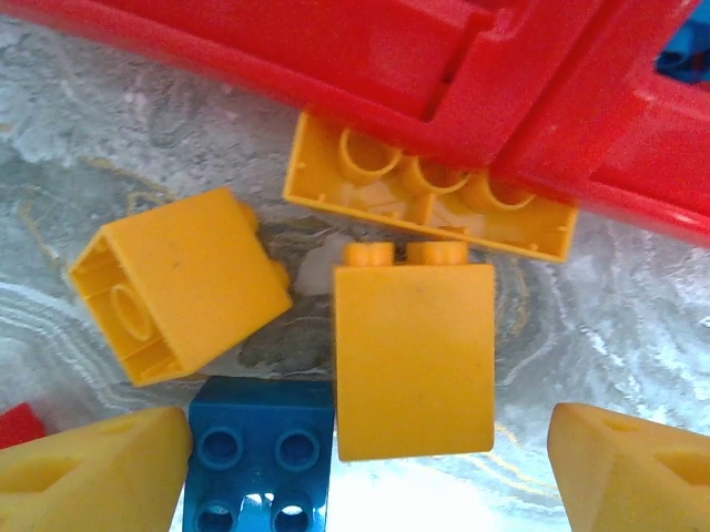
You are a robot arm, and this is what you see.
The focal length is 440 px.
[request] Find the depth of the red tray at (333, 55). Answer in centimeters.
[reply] Depth: 7.2 cm.
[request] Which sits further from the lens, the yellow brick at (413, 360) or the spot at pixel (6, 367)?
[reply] The spot at pixel (6, 367), it's more distant.
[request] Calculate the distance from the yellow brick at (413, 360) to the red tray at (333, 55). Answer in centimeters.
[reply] I get 5.7 cm.
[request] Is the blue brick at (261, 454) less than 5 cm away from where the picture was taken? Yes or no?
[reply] No.
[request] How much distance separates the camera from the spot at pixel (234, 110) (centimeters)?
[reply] About 10.9 cm from the camera.
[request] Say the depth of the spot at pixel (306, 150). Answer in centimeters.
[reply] The camera is 9.0 cm from the spot at pixel (306, 150).
